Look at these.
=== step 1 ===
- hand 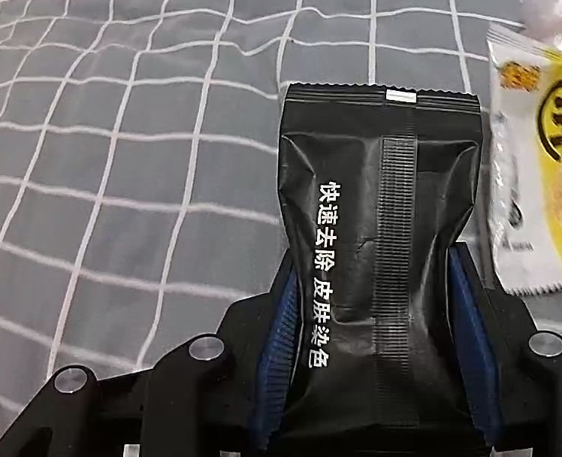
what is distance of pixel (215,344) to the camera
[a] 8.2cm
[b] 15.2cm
[a] 8.2cm
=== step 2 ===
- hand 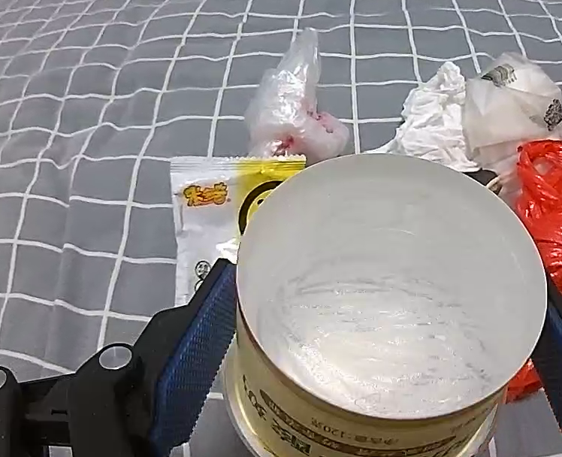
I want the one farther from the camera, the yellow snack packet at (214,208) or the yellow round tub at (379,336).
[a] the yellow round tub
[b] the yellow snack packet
[b] the yellow snack packet
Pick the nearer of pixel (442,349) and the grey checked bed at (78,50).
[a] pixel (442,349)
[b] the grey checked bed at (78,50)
[a] pixel (442,349)
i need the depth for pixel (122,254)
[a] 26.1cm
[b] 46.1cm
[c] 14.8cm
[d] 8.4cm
[a] 26.1cm
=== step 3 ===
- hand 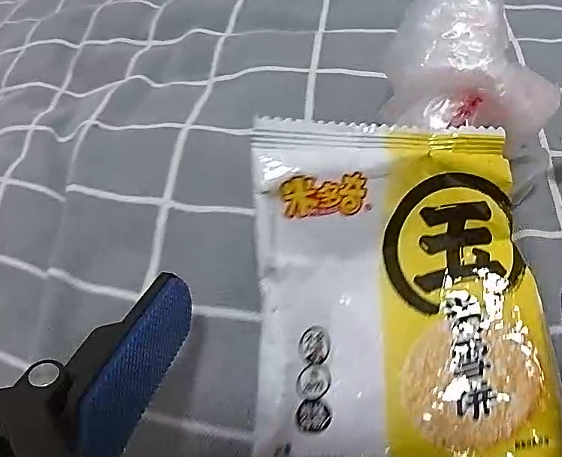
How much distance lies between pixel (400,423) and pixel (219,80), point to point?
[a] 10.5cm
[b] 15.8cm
[b] 15.8cm
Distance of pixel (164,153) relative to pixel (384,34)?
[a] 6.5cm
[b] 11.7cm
[b] 11.7cm
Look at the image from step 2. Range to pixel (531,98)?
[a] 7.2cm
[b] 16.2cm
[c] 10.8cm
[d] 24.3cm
[d] 24.3cm
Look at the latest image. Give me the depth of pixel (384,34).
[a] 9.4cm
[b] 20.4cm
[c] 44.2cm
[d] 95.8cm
[b] 20.4cm
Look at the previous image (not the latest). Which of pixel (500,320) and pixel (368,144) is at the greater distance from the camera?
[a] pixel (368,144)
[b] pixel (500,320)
[a] pixel (368,144)
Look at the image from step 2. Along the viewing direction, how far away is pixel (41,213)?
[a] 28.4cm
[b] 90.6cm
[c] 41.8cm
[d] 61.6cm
[a] 28.4cm
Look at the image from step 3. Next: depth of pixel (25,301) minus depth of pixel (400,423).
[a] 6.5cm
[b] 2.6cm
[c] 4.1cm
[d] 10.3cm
[c] 4.1cm
